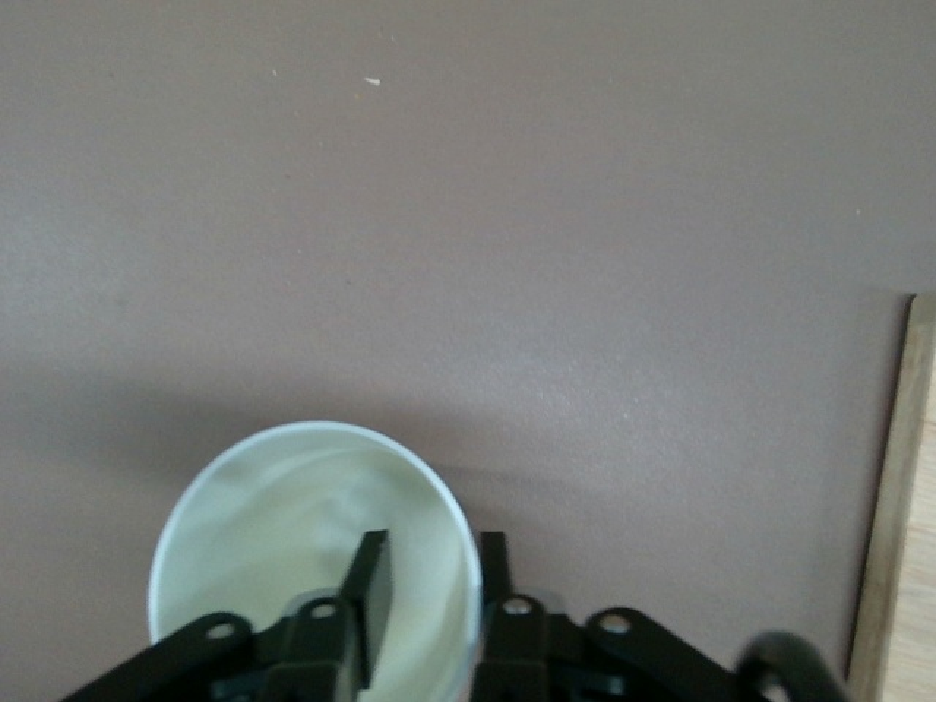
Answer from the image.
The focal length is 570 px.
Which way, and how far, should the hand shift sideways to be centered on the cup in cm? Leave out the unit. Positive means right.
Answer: -5.0
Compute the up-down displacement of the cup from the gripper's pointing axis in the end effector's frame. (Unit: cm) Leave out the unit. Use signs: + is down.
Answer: -0.8
